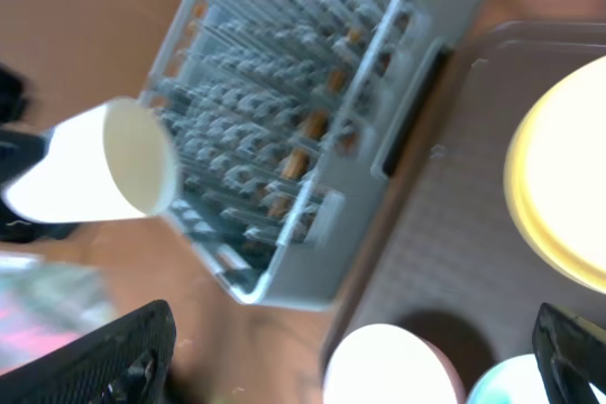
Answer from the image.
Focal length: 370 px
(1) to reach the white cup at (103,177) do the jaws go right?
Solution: No
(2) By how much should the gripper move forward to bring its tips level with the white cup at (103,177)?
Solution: 13.1cm more.
